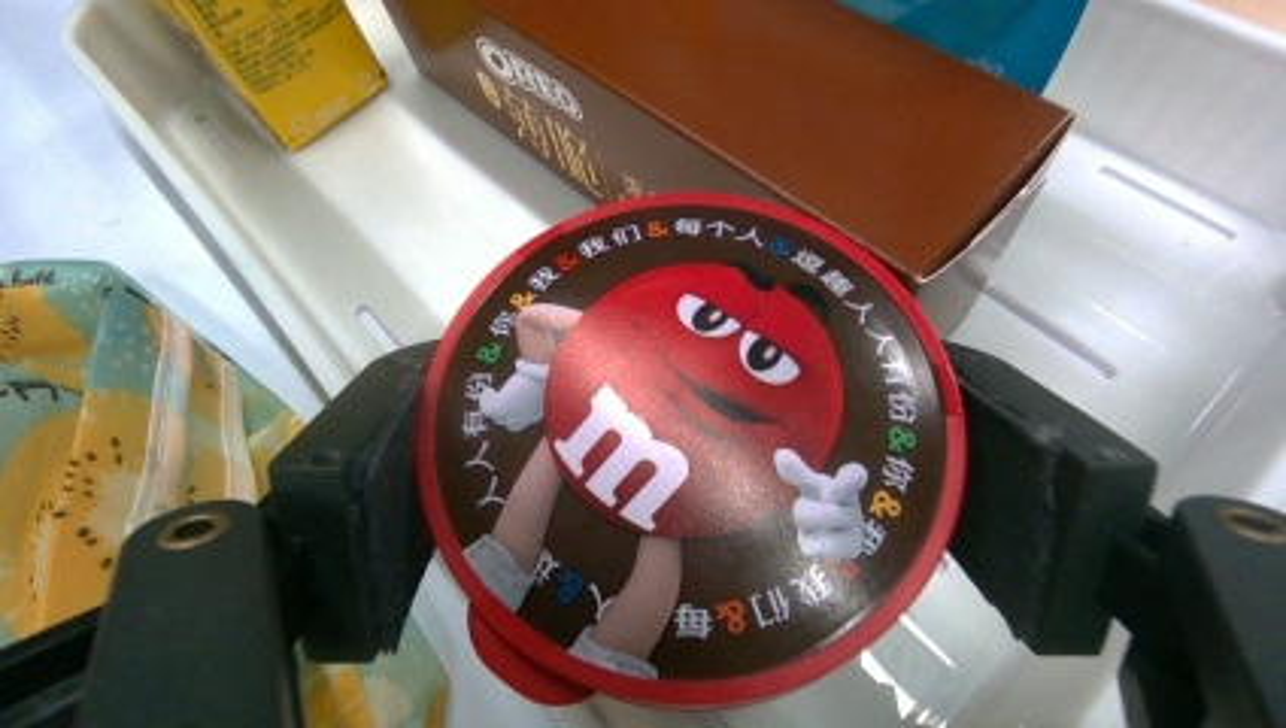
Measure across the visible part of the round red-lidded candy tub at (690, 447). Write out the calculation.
Real span ≈ 6.4 cm
Edges: (420, 450), (962, 450)
Span in pixels = 962 - 420 = 542 px
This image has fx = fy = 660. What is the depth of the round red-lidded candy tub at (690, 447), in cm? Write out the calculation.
Distance = focal length × real span / span in pixels = 660 × 6.4 / 542 = 7.8 cm
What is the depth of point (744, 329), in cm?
8.3
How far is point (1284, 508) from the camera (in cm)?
10.3
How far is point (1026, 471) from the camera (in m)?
0.073
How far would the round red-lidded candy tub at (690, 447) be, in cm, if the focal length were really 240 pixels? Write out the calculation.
Distance = focal length × real span / span in pixels = 240 × 6.4 / 542 = 2.8 cm
